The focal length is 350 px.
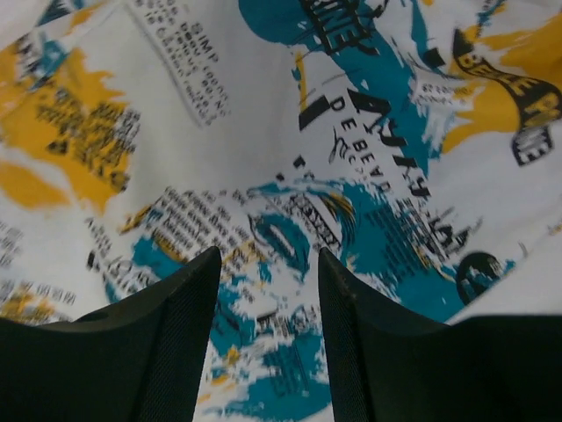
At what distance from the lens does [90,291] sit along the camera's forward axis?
0.728 feet

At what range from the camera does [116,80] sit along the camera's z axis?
169mm

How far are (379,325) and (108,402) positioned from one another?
51 mm

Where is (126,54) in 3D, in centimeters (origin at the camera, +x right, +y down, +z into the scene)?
(-7.4, -7.7, 16.5)

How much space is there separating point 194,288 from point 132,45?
0.417 ft

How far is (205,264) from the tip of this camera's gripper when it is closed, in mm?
36

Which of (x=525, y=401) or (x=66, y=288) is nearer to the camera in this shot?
(x=525, y=401)

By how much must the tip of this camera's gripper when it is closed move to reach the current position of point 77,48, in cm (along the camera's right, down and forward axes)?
(-9.0, -9.5, 1.1)

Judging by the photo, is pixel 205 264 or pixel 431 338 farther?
pixel 205 264

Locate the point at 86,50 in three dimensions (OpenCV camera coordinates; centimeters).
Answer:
(-9.2, -7.7, 16.1)

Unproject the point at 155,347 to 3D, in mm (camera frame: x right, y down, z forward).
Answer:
(-27, 28, 73)

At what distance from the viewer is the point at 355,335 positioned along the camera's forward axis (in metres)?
0.072

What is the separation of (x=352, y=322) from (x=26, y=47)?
0.186 metres

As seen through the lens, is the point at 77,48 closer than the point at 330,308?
No

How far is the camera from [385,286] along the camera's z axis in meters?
0.205

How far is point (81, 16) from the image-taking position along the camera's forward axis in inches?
6.12

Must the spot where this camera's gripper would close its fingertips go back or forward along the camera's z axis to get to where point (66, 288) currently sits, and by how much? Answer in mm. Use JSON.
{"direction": "forward", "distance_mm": 69}

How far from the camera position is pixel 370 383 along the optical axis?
2.39 inches

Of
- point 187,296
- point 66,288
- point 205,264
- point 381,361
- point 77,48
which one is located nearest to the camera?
point 381,361

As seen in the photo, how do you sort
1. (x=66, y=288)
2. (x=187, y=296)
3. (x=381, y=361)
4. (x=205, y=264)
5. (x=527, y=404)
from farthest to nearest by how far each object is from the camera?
(x=66, y=288)
(x=205, y=264)
(x=187, y=296)
(x=381, y=361)
(x=527, y=404)

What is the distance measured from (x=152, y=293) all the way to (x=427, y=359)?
0.237 ft

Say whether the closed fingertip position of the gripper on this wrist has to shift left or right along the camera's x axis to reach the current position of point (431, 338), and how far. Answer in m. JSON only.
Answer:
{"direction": "right", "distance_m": 0.025}

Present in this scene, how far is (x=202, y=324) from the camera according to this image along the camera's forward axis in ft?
0.378

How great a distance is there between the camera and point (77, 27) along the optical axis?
15.7 cm

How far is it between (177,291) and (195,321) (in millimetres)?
17

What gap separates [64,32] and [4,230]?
0.116 metres

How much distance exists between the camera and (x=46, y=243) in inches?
7.96
